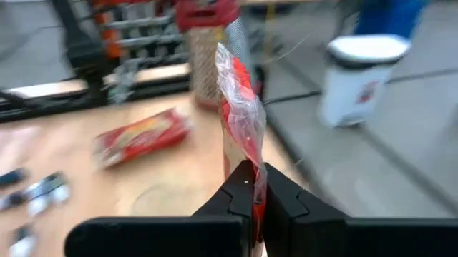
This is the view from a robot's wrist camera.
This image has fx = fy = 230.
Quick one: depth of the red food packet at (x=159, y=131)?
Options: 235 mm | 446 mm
446 mm
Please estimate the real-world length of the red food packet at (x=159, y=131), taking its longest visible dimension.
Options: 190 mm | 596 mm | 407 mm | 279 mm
190 mm
